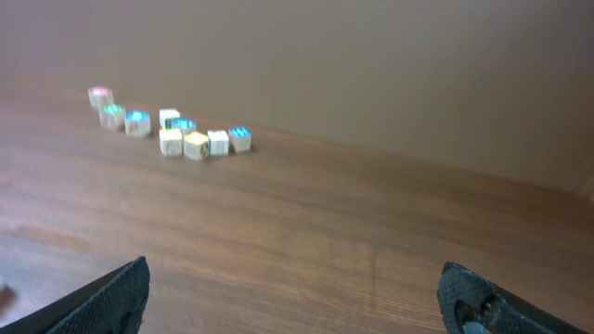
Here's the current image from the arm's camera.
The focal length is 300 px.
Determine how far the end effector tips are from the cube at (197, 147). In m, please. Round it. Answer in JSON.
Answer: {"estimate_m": 0.41}
